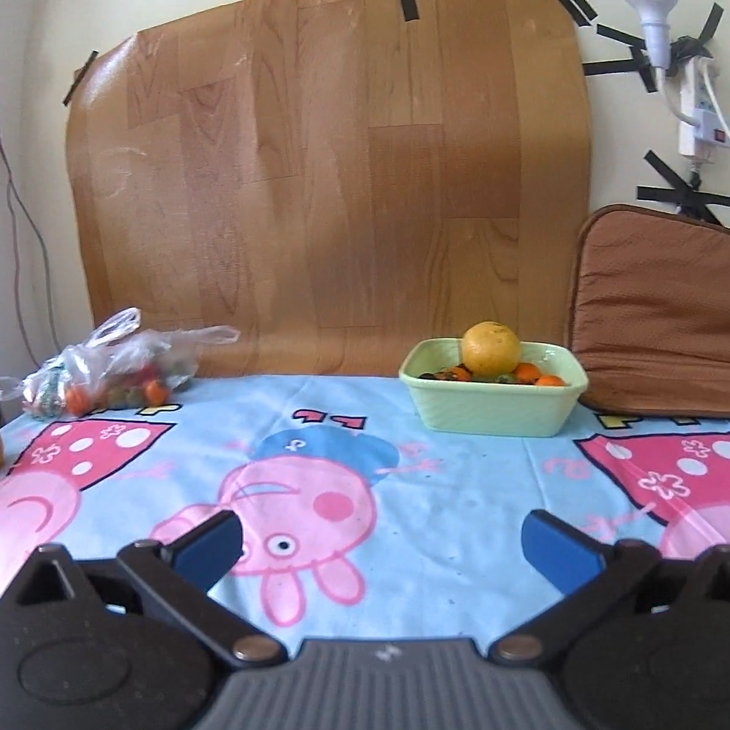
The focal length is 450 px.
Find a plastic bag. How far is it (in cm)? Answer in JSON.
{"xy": [122, 368], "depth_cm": 48.4}
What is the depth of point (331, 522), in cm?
30.0
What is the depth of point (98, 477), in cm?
35.0
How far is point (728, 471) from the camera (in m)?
0.311
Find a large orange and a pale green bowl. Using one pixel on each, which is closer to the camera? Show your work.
Large orange: at (491, 352), depth ≈ 46.7 cm
Pale green bowl: at (448, 406), depth ≈ 39.6 cm
Compare the depths: 39.6 < 46.7
Closer to the camera: pale green bowl
